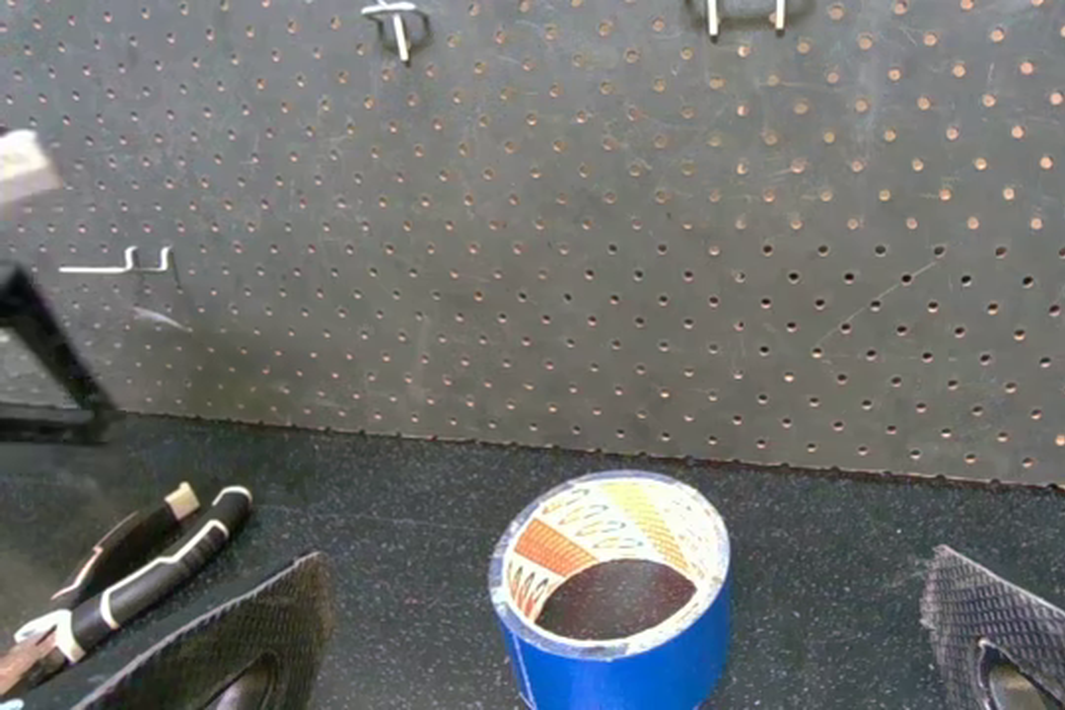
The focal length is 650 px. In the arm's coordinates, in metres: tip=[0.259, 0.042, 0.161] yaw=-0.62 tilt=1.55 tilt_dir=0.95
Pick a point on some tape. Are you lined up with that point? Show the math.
Tape: pixel (679, 632)
Spot straight below the gripper: below the image
Offset right in the image ≈ 0.007 m
Offset up in the image ≈ 0.065 m
Image right, in the arm's axes = (cos(yaw), sin(yaw)) = (cos(-0.62), sin(-0.62)) = (0.814, -0.581)
Image up, in the arm's axes = (-sin(yaw), cos(yaw)) = (0.581, 0.814)
Move = offset right × image right + offset up × image up = 0.007 × (0.814, -0.581) + 0.065 × (0.581, 0.814) = (0.043, 0.049) m
New position = tip + move = (0.259, 0.042) + (0.043, 0.049) = (0.302, 0.091) m
Distance to move = √(0.043² + 0.049²) = 0.065 m
Lined up (within 0.02 m)? 0.065 ≥ 0.02, so no
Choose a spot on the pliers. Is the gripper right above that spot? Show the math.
Pliers: pixel (137, 563)
Spot straight below the gripper: below the image
Offset right in the image ≈ -0.262 m
Offset up in the image ≈ 0.153 m
Image right, in the arm's axes = (cos(yaw), sin(yaw)) = (cos(-0.62), sin(-0.62)) = (0.814, -0.581)
Image up, in the arm's axes = (-sin(yaw), cos(yaw)) = (0.581, 0.814)
Move = offset right × image right + offset up × image up = -0.262 × (0.814, -0.581) + 0.153 × (0.581, 0.814) = (-0.124, 0.277) m
New position = tip + move = (0.259, 0.042) + (-0.124, 0.277) = (0.135, 0.319) m
Distance to move = √((-0.124)² + 0.277²) = 0.303 m
Lined up (within 0.02 m)? 0.303 ≥ 0.02, so no
